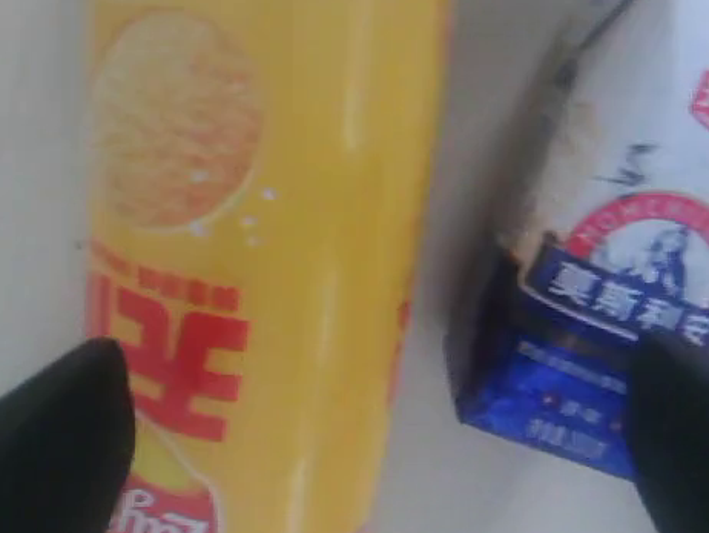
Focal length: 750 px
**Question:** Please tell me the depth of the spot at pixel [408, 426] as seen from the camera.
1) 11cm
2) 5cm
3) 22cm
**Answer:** 3

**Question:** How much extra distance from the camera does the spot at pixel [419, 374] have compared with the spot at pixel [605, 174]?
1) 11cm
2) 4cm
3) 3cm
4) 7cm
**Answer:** 4

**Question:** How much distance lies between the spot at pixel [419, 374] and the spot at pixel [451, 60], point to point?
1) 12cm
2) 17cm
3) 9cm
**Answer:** 3

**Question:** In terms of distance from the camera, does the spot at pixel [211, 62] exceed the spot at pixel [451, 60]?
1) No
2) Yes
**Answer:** 1

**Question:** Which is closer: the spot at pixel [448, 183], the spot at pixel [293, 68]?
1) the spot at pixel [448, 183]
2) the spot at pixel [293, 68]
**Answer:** 2

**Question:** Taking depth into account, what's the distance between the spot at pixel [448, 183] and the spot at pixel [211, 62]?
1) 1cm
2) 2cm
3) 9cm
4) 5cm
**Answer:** 3

